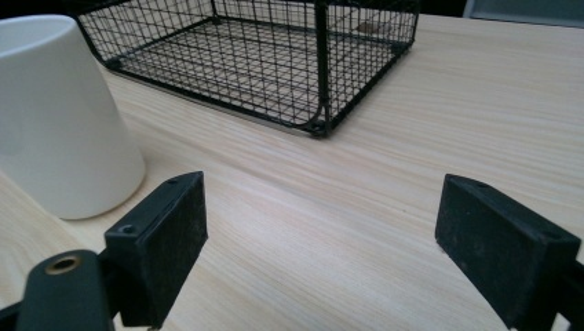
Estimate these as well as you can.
In terms of distance to the camera, between the cup @ column 59, row 116 and pixel column 62, row 214 the larger belongs to pixel column 62, row 214.
In terms of distance to the camera, between pixel column 243, row 146 and pixel column 513, row 40 the larger belongs to pixel column 513, row 40.
In terms of distance to the camera, between pixel column 540, row 115 and pixel column 475, row 302 the larger belongs to pixel column 540, row 115.
The straight-line distance between the cup @ column 59, row 116 and pixel column 294, row 287 is 143 millimeters.
Pixel column 200, row 294 has a depth from the camera of 148 millimeters.
The camera is separated from pixel column 294, row 287 by 147 millimeters.
In the real scene, pixel column 243, row 146 and pixel column 62, row 214 are separated by 123 millimeters, point to point.
